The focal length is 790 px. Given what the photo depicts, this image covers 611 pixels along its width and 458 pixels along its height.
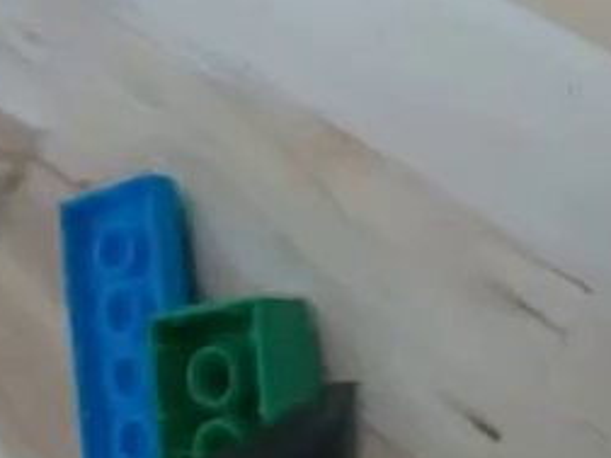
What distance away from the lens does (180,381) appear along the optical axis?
186 millimetres

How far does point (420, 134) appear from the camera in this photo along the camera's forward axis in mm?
181

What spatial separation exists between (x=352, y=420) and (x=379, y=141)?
0.10m

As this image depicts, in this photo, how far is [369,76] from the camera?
191 millimetres

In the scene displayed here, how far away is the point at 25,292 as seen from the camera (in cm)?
25.1

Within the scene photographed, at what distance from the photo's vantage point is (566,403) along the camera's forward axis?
15.4cm

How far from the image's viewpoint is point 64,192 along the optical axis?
246mm

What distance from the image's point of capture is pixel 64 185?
24.7cm

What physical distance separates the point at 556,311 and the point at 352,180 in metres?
0.06

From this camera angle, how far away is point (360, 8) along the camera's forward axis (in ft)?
0.64

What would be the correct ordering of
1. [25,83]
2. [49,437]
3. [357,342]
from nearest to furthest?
[357,342] → [49,437] → [25,83]

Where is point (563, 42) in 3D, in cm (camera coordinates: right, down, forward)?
(5.5, -4.0, 16.4)

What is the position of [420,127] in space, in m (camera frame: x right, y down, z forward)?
(0.027, -0.023, 0.181)

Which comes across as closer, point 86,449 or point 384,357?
point 384,357

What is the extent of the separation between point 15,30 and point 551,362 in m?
0.20

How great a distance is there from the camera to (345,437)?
0.10 metres

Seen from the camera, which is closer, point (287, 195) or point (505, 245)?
point (505, 245)

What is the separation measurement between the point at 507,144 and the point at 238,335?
0.238ft

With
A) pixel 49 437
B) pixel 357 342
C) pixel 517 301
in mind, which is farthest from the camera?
pixel 49 437

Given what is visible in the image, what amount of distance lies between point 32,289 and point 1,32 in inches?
3.24

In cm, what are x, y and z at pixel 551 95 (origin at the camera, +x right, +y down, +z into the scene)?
(5.3, -2.9, 16.4)

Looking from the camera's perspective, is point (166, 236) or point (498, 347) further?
point (166, 236)

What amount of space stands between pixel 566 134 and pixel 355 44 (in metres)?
0.06
